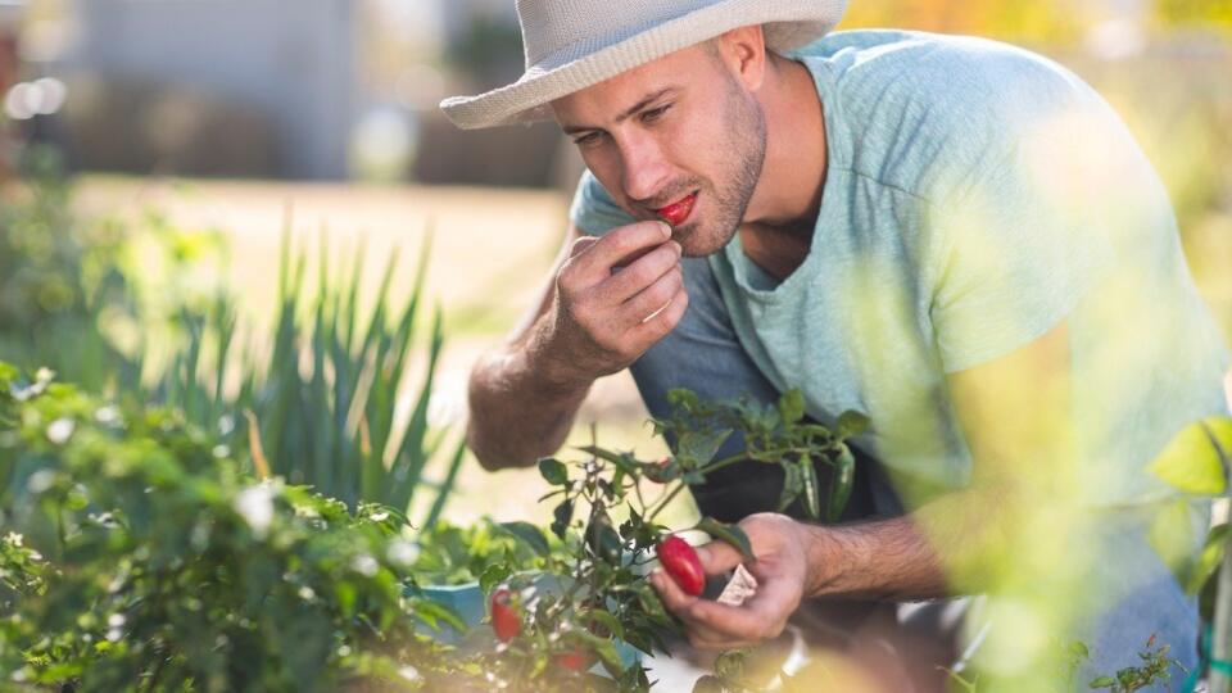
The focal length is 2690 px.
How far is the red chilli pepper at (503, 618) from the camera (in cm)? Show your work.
Edges: (497, 588), (512, 640)
True span ≈ 3.7 cm
Apparent span = sqrt((512 - 497)^2 + (640 - 588)^2) = 54 px
Depth = focal length * true span / apparent span = 2690 * 3.7 / 54 = 184.3 cm
